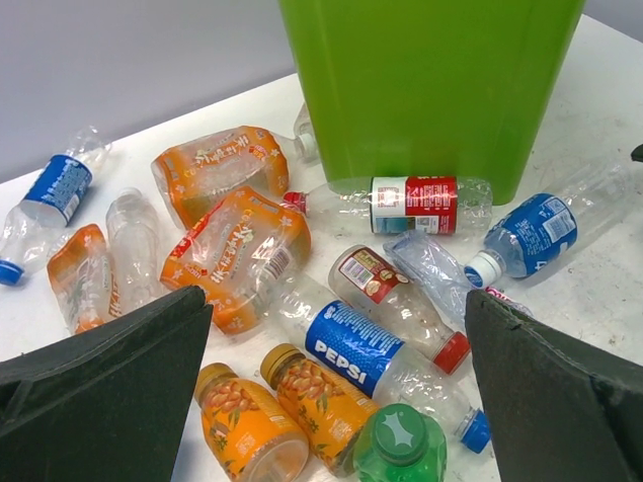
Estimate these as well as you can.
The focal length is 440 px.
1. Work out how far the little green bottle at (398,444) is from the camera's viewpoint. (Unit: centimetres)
approx. 22.1 centimetres
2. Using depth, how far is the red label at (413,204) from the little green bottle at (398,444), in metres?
approx. 0.279 metres
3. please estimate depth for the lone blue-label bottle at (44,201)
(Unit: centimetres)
approx. 55.2 centimetres
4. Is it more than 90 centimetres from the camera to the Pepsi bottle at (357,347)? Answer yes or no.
no
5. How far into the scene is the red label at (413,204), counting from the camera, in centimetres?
approx. 45.4 centimetres
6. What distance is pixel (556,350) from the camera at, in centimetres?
approx. 8.6 centimetres
